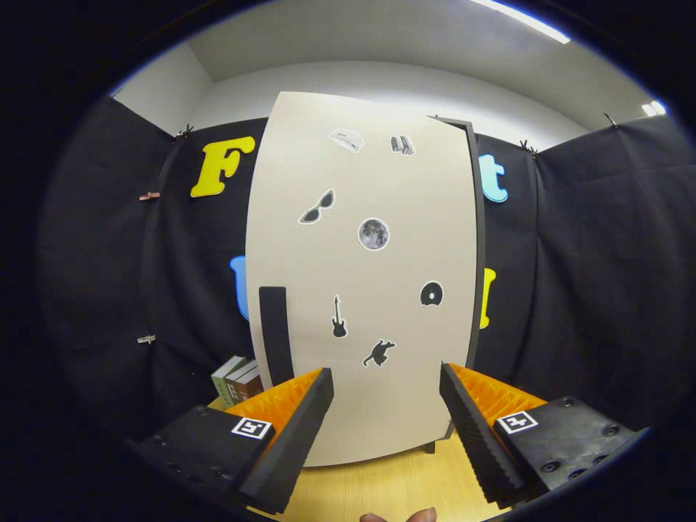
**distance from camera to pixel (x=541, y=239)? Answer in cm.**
93.6 cm

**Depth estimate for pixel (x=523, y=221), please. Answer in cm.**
95.0 cm

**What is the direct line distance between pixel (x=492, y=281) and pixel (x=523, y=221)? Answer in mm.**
405 mm

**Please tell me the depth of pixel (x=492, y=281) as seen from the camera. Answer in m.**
0.974 m

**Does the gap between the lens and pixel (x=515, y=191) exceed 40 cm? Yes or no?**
yes

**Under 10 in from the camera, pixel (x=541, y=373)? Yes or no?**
no

